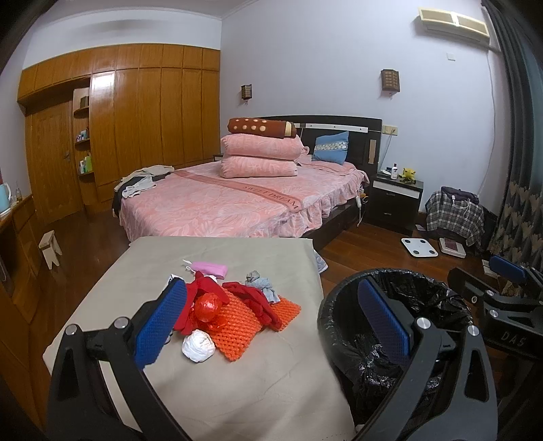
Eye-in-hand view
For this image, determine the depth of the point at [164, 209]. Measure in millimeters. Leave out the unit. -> 1000
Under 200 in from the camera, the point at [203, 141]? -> Yes
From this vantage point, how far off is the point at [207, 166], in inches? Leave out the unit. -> 89
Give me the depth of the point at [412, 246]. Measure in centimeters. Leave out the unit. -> 148
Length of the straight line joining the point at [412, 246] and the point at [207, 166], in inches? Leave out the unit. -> 88
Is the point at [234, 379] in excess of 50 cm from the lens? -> No
